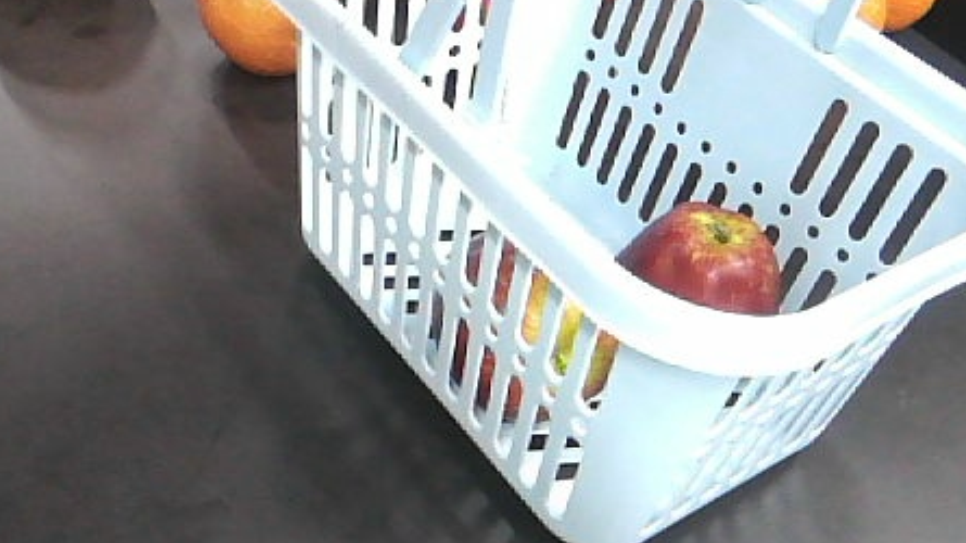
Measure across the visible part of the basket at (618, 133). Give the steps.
Real span ≈ 24.7 cm
Endpoints: (343, 287), (859, 0)
Span in the image = √((859 - 343)² + (287 - 0)²) = 590 px
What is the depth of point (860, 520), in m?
0.477
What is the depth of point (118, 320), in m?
0.489
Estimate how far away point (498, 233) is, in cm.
37.7
